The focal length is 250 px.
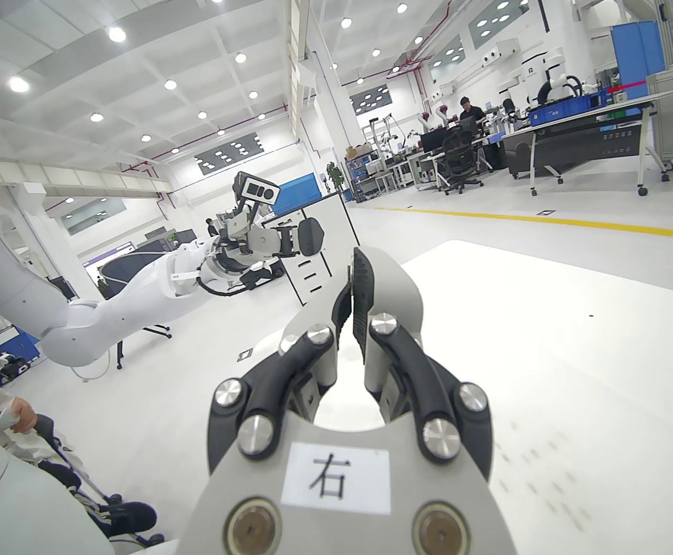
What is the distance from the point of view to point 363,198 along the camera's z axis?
255.69 inches

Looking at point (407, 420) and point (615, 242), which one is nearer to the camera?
point (407, 420)

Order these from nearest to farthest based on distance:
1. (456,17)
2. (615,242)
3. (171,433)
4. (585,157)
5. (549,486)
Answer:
(549,486)
(615,242)
(171,433)
(585,157)
(456,17)

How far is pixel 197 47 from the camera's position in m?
3.55

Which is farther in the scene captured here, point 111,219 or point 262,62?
point 111,219

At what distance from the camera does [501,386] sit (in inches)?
10.62

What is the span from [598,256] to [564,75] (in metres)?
2.72

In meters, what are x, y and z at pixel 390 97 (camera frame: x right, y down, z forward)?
(1.338, -4.420, 6.427)

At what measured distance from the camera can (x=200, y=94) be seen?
4756 millimetres

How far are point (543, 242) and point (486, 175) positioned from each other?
328.4 centimetres

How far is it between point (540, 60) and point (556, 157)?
1.47 m

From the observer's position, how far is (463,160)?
4.34 metres

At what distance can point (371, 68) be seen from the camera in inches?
244.83

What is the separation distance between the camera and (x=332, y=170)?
20.662 ft

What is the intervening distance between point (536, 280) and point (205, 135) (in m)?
7.60

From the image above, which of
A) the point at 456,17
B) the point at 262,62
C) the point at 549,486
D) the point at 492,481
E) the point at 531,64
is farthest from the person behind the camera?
the point at 456,17

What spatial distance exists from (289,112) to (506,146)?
5.17m

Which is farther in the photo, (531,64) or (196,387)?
(531,64)

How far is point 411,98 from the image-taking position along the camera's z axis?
6.43 m

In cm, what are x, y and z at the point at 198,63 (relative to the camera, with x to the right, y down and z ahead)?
(-234.7, -336.7, 390.3)

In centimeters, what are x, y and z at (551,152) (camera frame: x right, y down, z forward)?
(229.6, -123.3, 259.7)

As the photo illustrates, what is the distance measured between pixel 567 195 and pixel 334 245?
231.1 centimetres

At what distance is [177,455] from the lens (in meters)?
1.47
